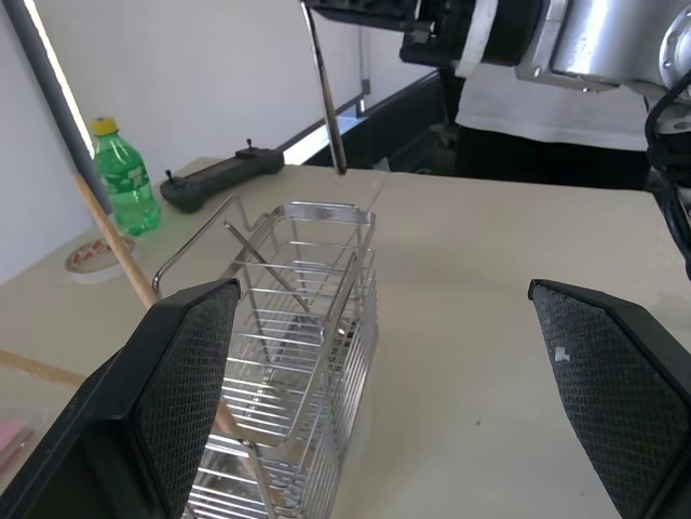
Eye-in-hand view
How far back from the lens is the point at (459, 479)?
0.292 meters
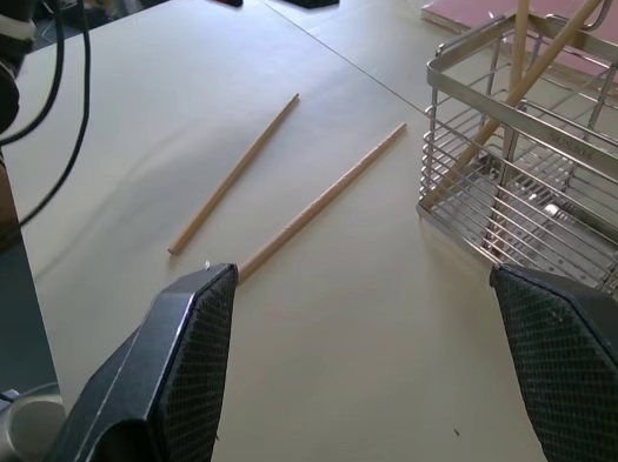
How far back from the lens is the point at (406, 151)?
0.440 meters
